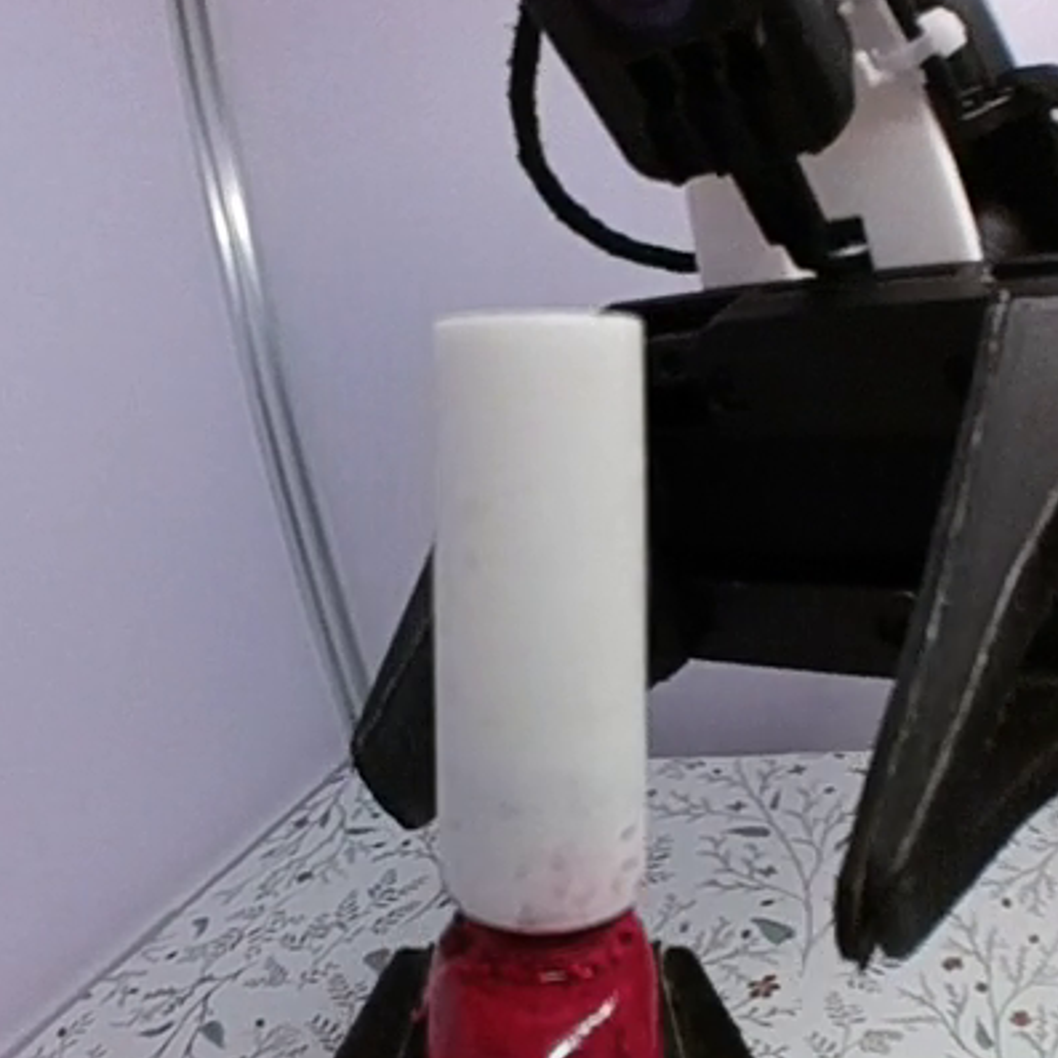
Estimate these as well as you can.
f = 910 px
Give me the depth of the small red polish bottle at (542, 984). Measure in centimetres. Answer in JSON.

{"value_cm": 6.1}

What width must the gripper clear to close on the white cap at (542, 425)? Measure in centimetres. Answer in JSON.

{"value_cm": 1.4}

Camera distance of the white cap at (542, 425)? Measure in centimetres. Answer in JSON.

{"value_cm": 5.7}

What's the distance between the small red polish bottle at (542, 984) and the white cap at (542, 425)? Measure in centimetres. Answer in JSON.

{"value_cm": 4.0}

